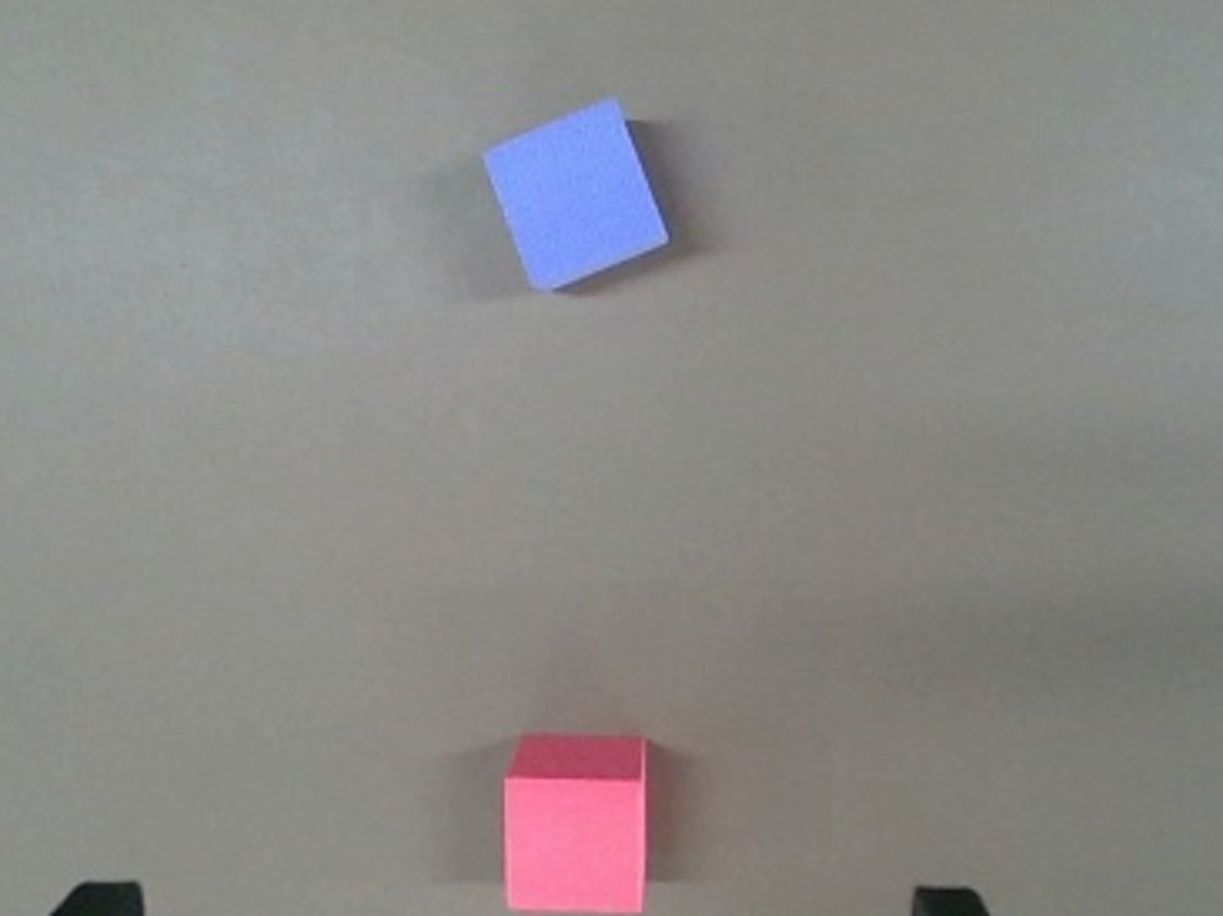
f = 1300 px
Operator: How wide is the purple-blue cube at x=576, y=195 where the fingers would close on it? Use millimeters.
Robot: Around 65 mm across.
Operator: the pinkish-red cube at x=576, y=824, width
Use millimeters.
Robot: Just about 62 mm.
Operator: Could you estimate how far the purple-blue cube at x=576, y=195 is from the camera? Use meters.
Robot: Somewhere near 0.536 m.
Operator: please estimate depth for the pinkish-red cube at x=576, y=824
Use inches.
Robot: 22.6 in.
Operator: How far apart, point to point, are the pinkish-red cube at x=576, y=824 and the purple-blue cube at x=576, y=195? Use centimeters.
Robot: 27.2 cm or so.
